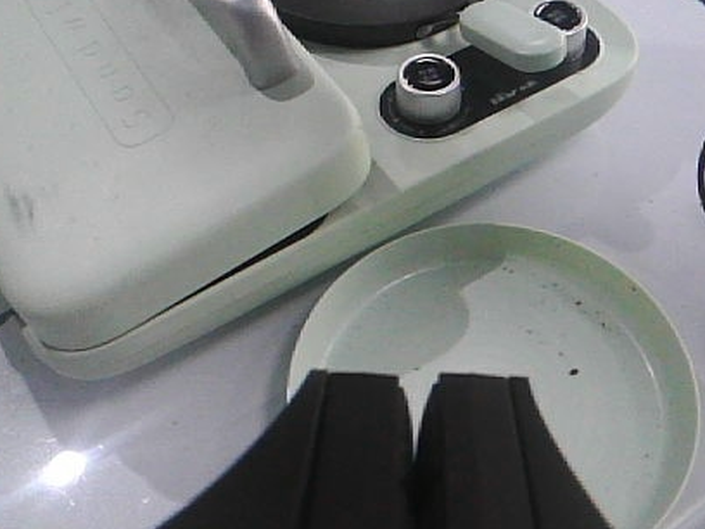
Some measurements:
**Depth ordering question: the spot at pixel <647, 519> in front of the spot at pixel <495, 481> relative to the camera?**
No.

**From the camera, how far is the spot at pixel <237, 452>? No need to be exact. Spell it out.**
Thirty-nine centimetres.

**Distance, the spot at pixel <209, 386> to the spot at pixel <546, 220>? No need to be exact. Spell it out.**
Twenty centimetres.

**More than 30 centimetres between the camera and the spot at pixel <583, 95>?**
Yes.

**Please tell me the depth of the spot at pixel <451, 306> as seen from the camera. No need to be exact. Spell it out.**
Forty-three centimetres.

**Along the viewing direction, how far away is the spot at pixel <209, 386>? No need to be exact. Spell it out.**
Forty-one centimetres.

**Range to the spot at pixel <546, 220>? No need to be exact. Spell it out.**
Forty-six centimetres.

